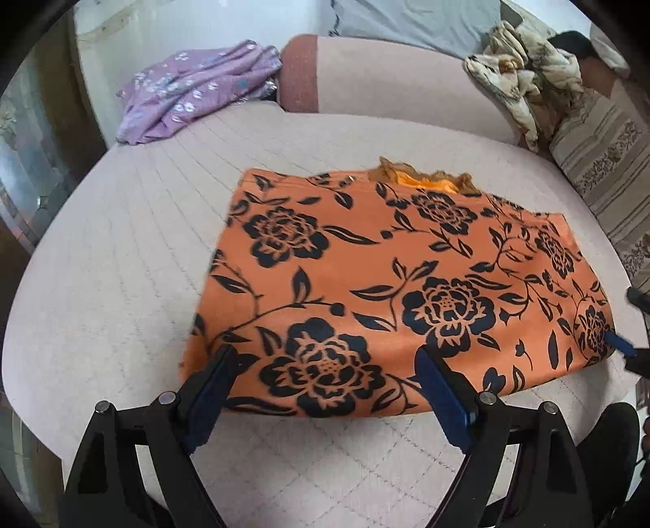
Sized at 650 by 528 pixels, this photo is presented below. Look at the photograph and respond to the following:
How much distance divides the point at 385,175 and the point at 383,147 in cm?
13.0

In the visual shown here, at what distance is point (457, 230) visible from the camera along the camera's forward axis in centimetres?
22.8

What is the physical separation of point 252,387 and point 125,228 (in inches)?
11.02

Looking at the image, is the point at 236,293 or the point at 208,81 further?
the point at 208,81

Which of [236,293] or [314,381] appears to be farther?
[236,293]

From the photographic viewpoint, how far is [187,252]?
0.23 metres

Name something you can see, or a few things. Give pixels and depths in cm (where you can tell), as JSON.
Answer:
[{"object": "beige patterned cloth", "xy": [524, 77]}, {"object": "crumpled purple floral garment", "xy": [195, 89], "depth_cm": 39.6}, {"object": "pale quilted sofa seat", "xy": [122, 264], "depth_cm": 21.5}, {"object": "striped cushion", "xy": [605, 163]}]

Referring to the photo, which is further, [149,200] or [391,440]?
[149,200]

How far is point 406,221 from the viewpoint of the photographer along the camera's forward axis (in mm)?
232

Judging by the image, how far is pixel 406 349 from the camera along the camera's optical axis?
6.17 inches

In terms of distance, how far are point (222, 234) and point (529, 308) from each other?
0.914 ft

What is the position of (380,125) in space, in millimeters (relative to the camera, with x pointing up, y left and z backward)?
(326, -120, -455)

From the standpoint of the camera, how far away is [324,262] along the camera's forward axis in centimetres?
19.9

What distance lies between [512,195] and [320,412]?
43.2 centimetres

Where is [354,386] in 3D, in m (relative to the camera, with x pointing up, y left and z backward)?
(-0.066, -0.019, -0.140)

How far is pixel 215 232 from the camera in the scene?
0.799ft

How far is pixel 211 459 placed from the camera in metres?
0.12

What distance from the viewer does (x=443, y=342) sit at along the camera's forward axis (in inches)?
6.24
